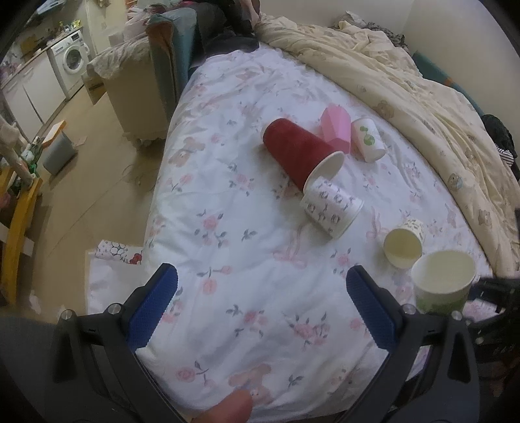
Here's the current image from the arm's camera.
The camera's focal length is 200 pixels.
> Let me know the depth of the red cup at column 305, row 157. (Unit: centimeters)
The red cup at column 305, row 157 sits about 26.5 centimeters away.
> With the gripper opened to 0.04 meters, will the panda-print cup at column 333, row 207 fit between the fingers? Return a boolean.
false
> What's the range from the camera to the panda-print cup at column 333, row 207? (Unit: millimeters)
Roughly 243 millimeters.
